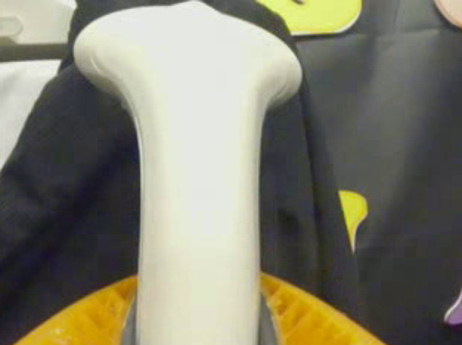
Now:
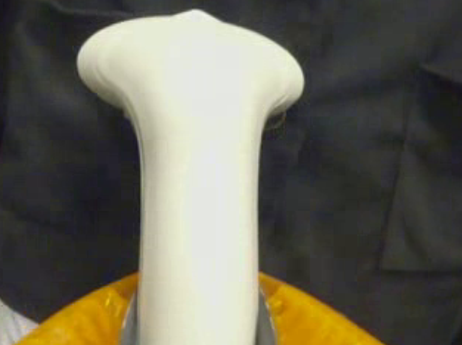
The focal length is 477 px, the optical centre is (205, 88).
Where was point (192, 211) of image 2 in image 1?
moved
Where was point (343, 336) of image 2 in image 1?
on the gripper
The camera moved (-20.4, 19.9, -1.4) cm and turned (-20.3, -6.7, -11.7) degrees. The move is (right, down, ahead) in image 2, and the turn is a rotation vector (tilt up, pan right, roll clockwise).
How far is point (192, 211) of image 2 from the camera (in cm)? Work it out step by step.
Match in image 1: it moved, so can't triangulate
Estimated depth ≈ 12.2 cm
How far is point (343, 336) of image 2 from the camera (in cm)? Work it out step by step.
Match in image 1: it moves with the camera, so can't triangulate
Estimated depth ≈ 9.5 cm
